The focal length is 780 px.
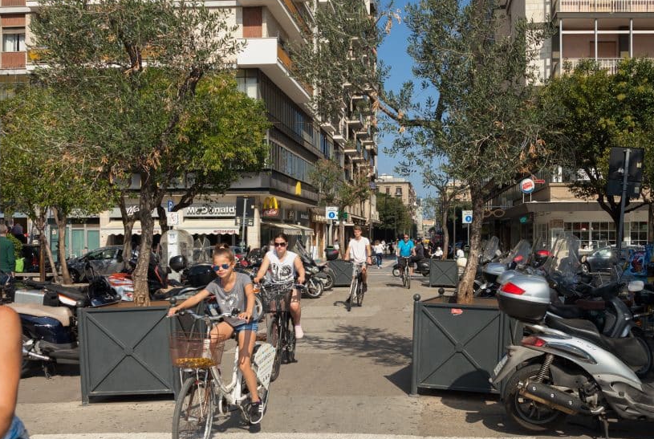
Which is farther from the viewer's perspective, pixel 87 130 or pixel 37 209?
pixel 37 209

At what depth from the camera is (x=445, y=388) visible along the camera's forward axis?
836 cm

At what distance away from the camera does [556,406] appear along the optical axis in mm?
6619

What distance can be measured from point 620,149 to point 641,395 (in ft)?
16.8

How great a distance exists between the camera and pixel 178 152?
18.1 m

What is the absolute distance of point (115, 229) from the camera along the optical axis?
4024 cm

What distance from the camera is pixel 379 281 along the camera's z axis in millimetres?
29099

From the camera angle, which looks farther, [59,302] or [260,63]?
[260,63]

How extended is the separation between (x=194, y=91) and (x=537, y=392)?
686 cm

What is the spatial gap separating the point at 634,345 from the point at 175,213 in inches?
801

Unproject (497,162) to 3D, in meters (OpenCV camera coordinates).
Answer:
(2.14, -0.71, 9.86)

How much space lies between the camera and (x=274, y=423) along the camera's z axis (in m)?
7.34

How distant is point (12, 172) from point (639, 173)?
17.9m

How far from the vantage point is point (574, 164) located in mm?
11796

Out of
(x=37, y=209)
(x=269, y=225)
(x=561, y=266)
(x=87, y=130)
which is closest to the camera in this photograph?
(x=87, y=130)

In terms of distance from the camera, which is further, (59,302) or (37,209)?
(37,209)

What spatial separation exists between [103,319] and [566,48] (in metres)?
36.8

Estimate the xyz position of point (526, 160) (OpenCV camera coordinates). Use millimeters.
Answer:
(2640, -787, 10440)

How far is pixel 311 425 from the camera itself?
23.8 feet

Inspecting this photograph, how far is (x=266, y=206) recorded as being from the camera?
40038mm

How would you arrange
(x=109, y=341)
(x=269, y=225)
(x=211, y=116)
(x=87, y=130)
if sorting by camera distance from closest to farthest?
(x=109, y=341)
(x=87, y=130)
(x=211, y=116)
(x=269, y=225)

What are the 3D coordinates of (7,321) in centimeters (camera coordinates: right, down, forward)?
(-108, 34, 262)

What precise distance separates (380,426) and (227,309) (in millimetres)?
1766
